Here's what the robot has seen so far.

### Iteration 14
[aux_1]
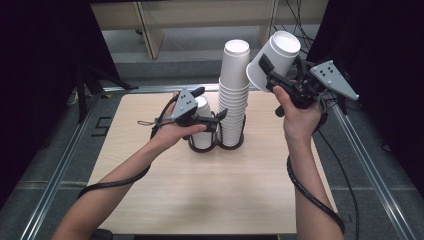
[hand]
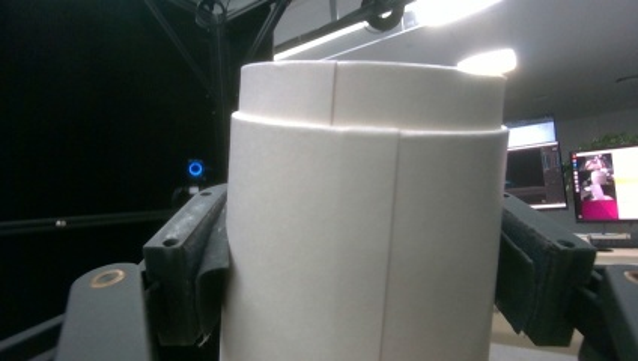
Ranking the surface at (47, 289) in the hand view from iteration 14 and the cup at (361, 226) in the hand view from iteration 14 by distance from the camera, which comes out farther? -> the surface at (47, 289) in the hand view from iteration 14
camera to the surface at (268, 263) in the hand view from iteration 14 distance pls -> 6.4 cm

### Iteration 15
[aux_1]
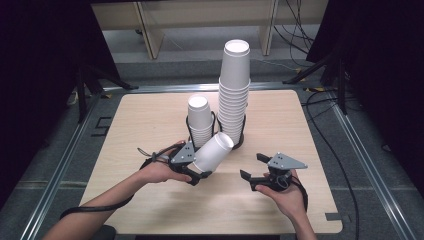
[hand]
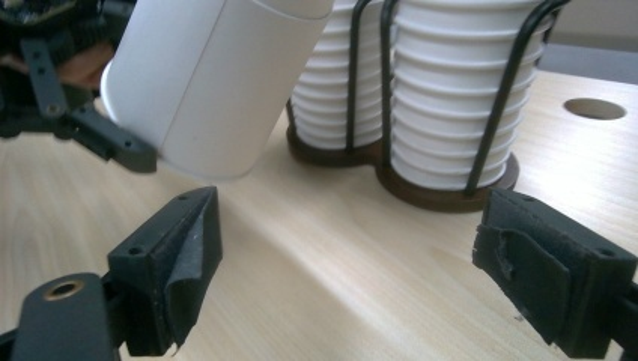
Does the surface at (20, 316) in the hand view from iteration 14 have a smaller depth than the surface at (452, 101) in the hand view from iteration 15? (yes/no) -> no
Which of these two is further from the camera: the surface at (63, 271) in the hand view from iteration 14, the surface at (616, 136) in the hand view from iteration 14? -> the surface at (616, 136) in the hand view from iteration 14
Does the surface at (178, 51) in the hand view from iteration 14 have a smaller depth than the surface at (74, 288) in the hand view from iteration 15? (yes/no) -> no
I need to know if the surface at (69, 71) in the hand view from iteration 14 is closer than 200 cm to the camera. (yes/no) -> yes
